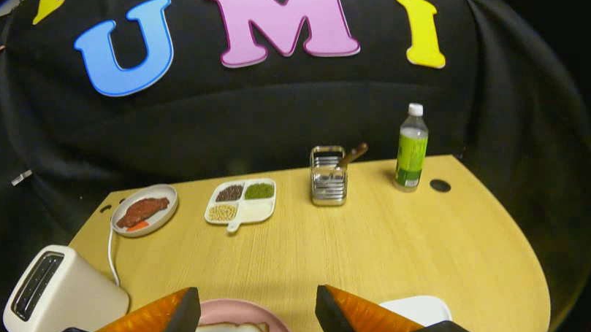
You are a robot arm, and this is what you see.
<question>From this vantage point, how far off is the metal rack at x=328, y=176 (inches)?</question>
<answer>18.3 in.</answer>
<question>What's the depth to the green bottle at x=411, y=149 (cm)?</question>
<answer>43.8 cm.</answer>
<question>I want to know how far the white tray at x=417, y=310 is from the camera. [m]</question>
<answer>0.231 m.</answer>
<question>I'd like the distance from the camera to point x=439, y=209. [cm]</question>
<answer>42.2 cm.</answer>
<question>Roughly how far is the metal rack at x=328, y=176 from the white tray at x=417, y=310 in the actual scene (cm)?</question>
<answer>31.7 cm.</answer>
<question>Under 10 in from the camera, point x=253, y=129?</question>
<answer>No.</answer>
